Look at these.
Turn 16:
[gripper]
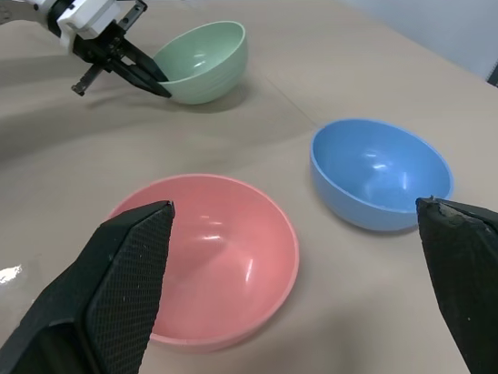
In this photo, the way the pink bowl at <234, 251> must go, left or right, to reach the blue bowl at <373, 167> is right.
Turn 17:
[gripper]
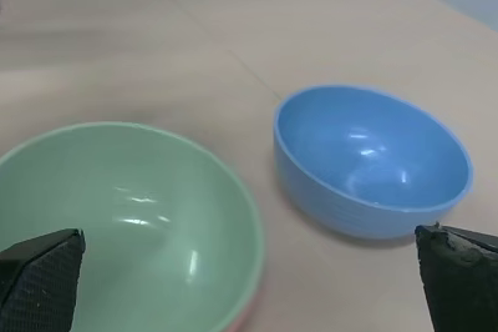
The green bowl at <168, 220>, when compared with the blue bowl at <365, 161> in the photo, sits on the left.
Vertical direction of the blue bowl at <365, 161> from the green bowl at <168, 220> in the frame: up
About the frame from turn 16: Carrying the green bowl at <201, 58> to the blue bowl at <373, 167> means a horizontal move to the right in the frame.
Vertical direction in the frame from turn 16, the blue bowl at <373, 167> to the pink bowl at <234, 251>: down.
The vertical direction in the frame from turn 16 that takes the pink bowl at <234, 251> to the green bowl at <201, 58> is up.
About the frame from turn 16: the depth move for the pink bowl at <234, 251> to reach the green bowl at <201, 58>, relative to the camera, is farther
